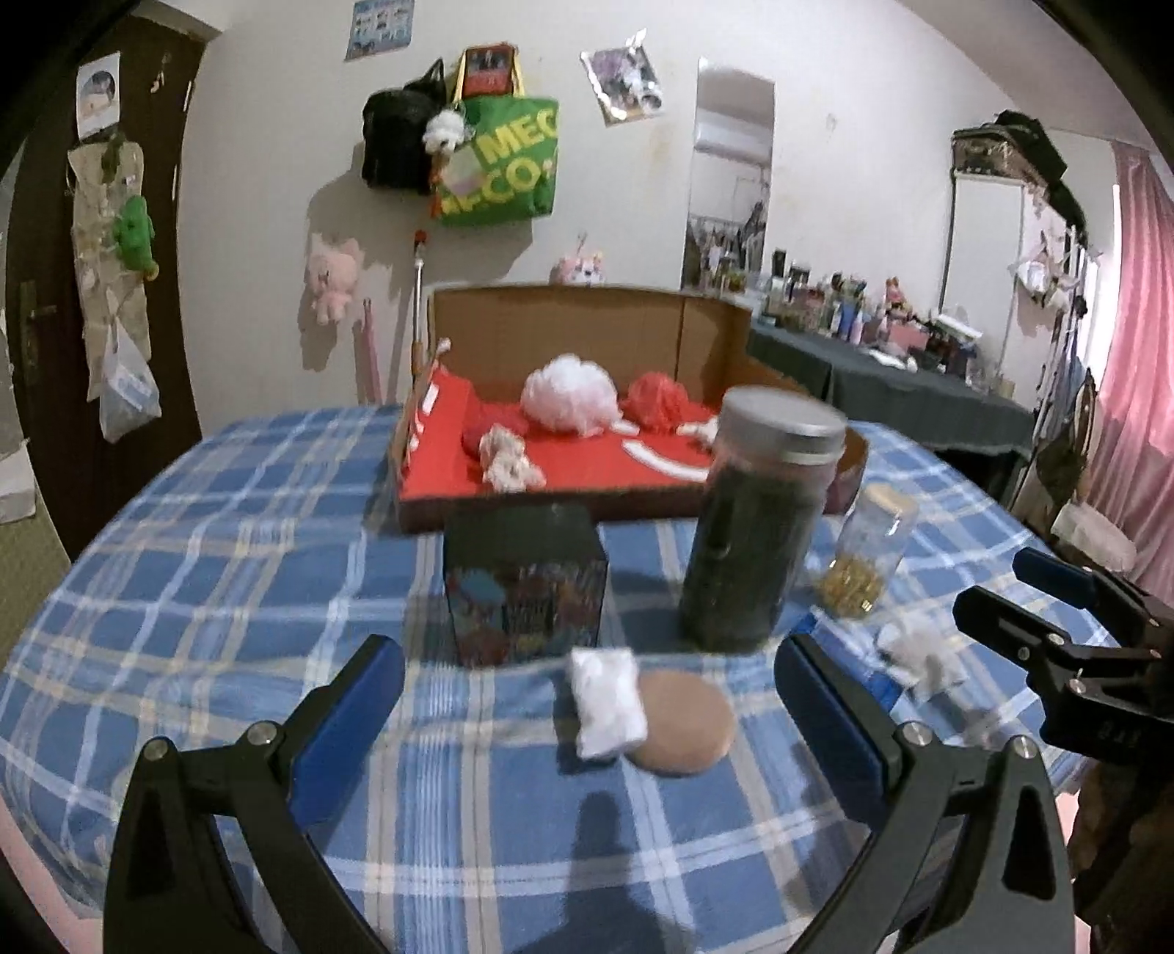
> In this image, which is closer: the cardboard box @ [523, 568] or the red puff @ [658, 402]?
The cardboard box is in front.
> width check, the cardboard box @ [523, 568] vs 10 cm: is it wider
no
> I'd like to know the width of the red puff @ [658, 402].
I'd estimate 6.6 cm.
